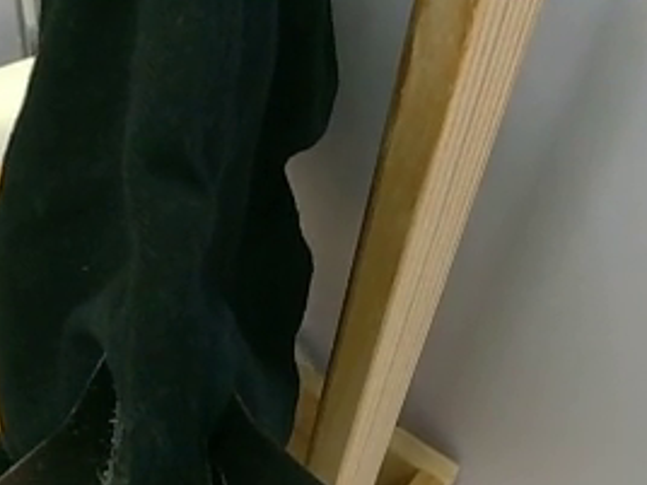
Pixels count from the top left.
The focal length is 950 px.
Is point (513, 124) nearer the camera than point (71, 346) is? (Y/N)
N
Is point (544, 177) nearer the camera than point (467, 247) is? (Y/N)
Y
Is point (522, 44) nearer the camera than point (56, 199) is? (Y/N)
N
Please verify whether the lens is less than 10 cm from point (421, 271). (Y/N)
N
